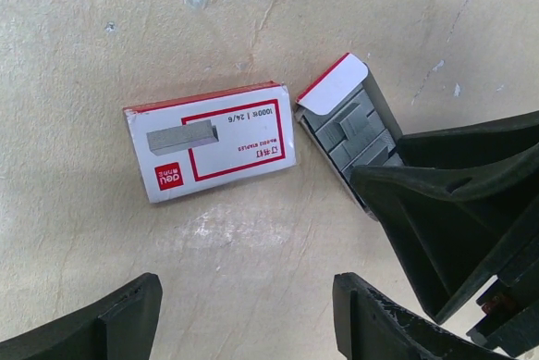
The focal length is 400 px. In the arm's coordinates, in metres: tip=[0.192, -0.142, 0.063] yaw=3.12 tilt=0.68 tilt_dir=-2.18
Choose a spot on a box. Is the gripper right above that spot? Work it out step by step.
Box: at (213, 139)
Spot straight below the gripper: (209, 237)
Gap right in the picture ≈ -0.002 m
Gap up in the picture ≈ 0.050 m
Picture right, in the arm's axes = (cos(yaw), sin(yaw)) = (cos(3.12), sin(3.12)) = (-1.000, 0.022)
Picture up, in the arm's axes = (-sin(yaw), cos(yaw)) = (-0.022, -1.000)
Move = gap right × picture right + gap up × picture up = -0.002 × (-1.000, 0.022) + 0.050 × (-0.022, -1.000) = (0.001, -0.050) m
Goal = tip + move = (0.192, -0.142) + (0.001, -0.050) = (0.193, -0.192) m
Distance to move = √(0.001² + (-0.050)²) = 0.050 m
Lined up (within 0.02 m)? 0.050 ≥ 0.02, so no
